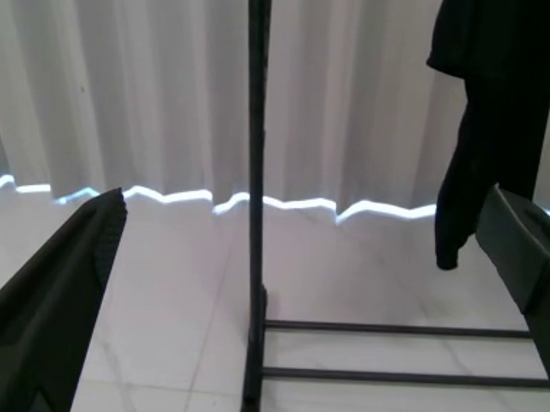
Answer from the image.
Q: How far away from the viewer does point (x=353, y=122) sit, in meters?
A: 1.426 meters
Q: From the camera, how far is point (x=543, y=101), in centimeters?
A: 68.7 centimeters
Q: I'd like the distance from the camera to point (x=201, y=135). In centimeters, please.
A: 148.0 centimeters
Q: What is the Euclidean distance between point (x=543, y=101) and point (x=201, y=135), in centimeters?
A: 101.0 centimeters
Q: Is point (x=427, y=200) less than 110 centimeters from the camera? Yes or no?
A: no
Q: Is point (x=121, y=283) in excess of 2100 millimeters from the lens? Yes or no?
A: no
